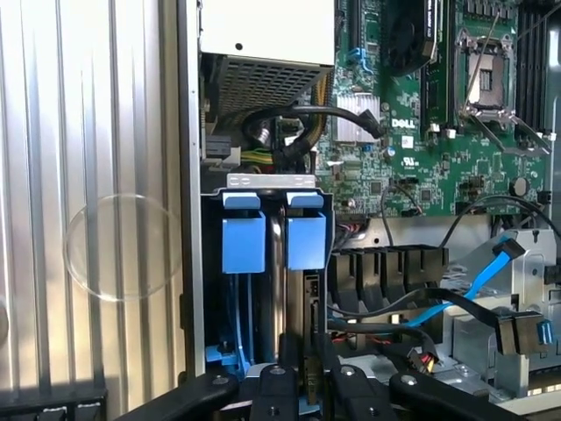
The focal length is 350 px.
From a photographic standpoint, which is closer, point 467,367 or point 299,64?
point 299,64

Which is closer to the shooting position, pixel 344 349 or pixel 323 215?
pixel 323 215

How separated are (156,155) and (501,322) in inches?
10.92

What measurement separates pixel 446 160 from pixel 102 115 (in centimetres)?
33.2

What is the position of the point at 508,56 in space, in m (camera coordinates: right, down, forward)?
(0.249, -0.172, 0.372)

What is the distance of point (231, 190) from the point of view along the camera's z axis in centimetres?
16.2

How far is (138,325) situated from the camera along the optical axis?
30.6 centimetres

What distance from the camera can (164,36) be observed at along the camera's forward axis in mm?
304

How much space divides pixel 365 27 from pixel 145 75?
0.208 metres

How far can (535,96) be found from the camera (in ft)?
1.253

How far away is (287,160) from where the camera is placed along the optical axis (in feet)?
0.791

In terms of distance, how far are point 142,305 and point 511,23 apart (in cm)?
47.6

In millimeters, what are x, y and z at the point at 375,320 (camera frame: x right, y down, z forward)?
(69, 77, 249)

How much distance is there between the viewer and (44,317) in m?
0.286

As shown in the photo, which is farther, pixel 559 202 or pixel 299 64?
pixel 559 202

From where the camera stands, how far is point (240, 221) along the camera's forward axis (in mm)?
163

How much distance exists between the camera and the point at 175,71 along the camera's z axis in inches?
12.15

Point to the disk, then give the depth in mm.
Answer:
(309,303), 181 mm
